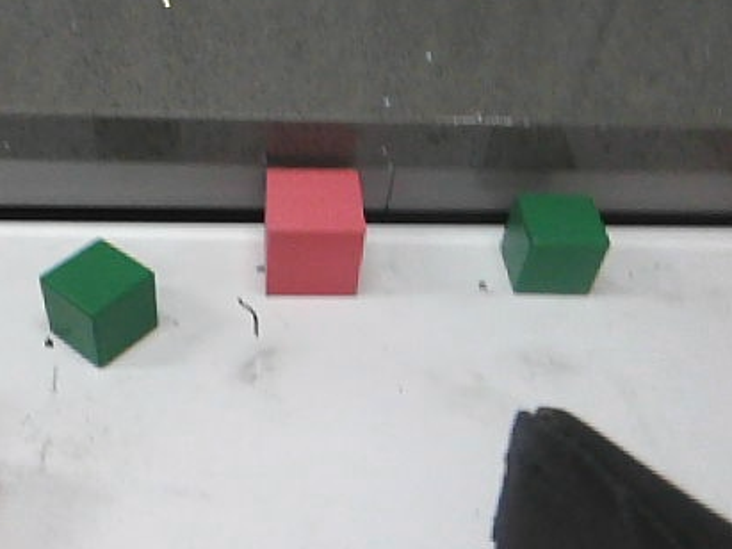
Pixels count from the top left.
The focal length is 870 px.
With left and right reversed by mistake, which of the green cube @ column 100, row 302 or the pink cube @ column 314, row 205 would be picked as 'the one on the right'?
the green cube
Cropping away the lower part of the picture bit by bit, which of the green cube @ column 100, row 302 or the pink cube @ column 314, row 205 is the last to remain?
the pink cube
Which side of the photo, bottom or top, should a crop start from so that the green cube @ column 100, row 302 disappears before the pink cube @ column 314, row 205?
bottom
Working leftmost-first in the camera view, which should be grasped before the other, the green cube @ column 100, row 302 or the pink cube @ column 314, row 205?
the green cube
